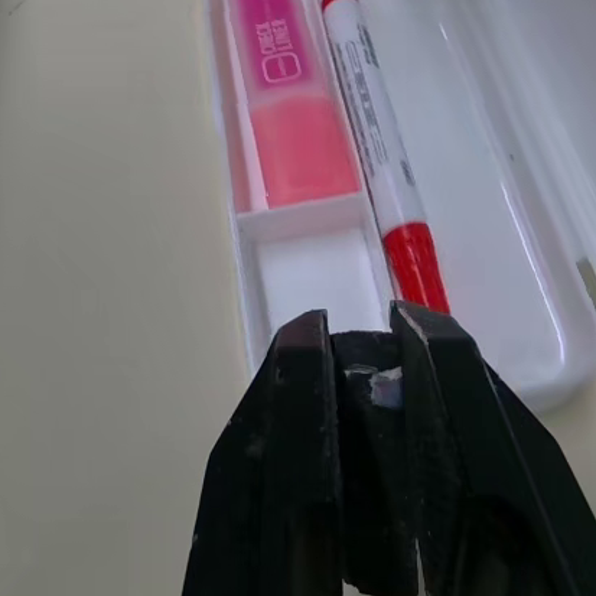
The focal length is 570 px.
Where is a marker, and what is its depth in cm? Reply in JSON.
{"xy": [368, 114], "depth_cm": 17.5}
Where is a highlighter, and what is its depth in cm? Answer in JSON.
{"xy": [280, 106], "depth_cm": 17.4}
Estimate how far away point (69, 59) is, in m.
0.206
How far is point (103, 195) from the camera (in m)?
0.180
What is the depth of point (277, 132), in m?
0.170
